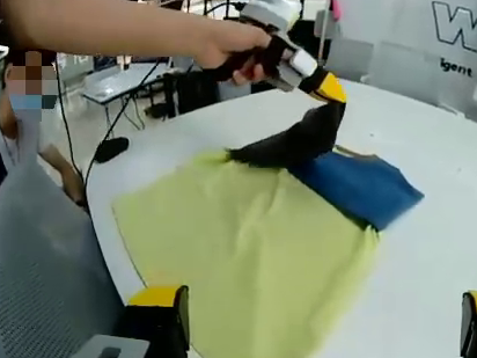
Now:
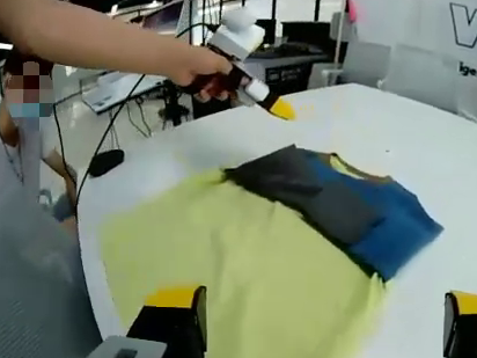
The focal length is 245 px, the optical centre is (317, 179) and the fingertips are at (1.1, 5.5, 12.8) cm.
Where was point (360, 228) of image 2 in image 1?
[353, 192]
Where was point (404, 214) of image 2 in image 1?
[390, 183]
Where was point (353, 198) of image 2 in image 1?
[345, 171]
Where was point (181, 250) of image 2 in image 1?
[195, 218]
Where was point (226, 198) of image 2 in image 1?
[232, 174]
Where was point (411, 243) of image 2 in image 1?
[397, 205]
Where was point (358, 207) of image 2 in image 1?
[350, 177]
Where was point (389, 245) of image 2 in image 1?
[379, 205]
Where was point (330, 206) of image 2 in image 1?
[327, 176]
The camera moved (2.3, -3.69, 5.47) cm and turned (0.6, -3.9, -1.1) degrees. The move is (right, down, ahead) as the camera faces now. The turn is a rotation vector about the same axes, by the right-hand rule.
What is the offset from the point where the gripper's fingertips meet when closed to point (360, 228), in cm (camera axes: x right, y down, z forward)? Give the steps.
Same point in image 1: (353, 192)
Lens distortion: small
Corrected for the turn = (353, 192) rotated by (-0.6, 3.9, 1.1) degrees = (370, 196)
Disparity in y = 196 - 228 = -32 px
Pixels from centre = 196 - 179 = 17 px
Depth = (focal length * move down - pixels from centre * move ahead) / disparity = (245 * (-3.69) - 17 * 5.47) / (-32) = (-904.05 - 92.99) / (-32) = -997.04 / (-32) = 31.2 cm
Right of the camera: about 5.5 cm
Down from the camera: about 6.4 cm
From the fingertips = (right, down, depth) - fingertips = (5.5, 6.4, 31.2) - (1.1, 5.5, 12.8) = (4.4, 0.9, 18.4) cm
Is that point where the fingertips would close? no
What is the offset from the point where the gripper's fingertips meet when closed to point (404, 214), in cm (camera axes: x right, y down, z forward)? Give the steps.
Same point in image 1: (390, 183)
Lens distortion: too large to triangulate
Depth: about 34.0 cm
Right of the camera: about 12.7 cm
Down from the camera: about 5.2 cm
From the fingertips = (right, down, depth) - fingertips = (12.7, 5.2, 34.0) - (1.1, 5.5, 12.8) = (11.6, -0.3, 21.2) cm
Is that point where the fingertips would close? no
